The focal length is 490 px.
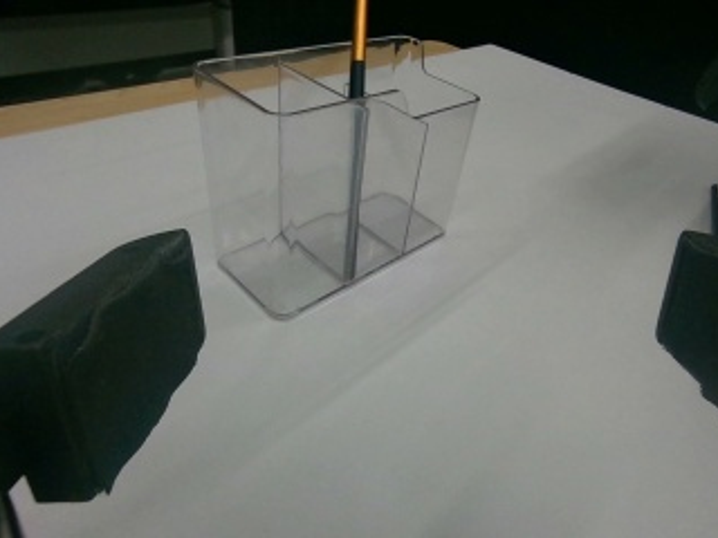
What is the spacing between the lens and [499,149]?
1.345 ft

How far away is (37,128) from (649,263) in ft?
1.504

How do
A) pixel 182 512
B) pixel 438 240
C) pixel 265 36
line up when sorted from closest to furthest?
pixel 182 512, pixel 438 240, pixel 265 36

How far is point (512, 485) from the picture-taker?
0.177 meters

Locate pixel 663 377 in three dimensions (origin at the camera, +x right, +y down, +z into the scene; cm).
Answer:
(14.7, 5.3, 22.4)

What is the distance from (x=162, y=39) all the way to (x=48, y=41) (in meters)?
0.323

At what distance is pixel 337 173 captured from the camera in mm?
203

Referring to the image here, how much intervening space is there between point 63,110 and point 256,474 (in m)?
0.385

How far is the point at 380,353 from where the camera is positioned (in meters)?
0.224

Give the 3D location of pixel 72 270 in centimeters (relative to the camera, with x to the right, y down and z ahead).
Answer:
(-14.0, 0.1, 25.0)

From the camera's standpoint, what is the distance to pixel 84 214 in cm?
28.6

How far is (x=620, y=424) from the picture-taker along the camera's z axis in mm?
201

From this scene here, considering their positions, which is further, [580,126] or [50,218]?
[580,126]

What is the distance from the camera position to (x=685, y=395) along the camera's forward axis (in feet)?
0.708

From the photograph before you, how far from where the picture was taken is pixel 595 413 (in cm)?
20.5

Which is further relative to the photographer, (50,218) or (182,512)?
(50,218)

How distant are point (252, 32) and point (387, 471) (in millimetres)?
2467

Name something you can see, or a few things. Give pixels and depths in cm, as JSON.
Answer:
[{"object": "container", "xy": [337, 169], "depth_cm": 20.2}]
